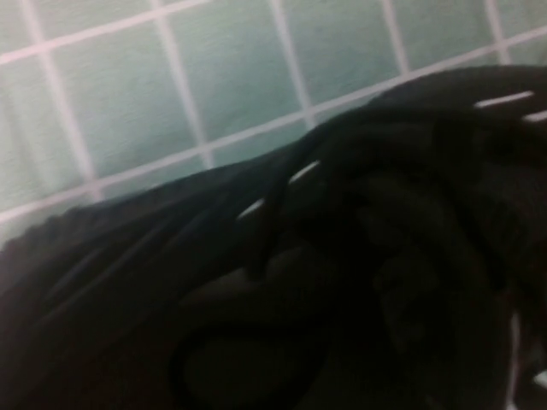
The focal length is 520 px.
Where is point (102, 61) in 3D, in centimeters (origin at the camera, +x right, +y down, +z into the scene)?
(-6.1, -5.6, 18.8)

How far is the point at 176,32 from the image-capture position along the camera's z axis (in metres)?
0.190

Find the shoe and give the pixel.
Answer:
(358, 257)

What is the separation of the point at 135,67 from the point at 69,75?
23 millimetres

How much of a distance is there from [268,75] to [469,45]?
0.266 feet

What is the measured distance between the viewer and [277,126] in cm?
19.7

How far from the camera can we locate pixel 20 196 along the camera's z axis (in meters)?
0.188

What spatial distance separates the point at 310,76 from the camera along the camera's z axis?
0.198 metres

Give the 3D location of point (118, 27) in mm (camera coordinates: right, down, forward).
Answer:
(-55, -68, 188)

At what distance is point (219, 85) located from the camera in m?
0.194

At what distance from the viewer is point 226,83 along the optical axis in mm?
194

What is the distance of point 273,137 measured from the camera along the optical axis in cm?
19.8

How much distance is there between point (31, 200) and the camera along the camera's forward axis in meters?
0.188

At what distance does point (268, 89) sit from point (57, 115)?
0.253 ft

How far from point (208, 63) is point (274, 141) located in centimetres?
3.8
